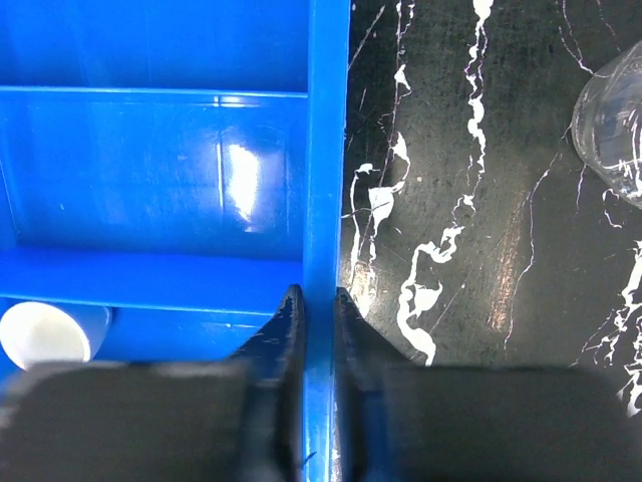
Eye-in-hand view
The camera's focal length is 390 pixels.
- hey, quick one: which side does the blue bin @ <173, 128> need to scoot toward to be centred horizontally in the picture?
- right
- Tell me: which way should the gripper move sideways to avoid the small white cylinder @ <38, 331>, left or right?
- right
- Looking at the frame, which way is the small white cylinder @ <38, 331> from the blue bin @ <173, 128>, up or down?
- down
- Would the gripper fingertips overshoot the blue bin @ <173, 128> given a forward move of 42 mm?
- no
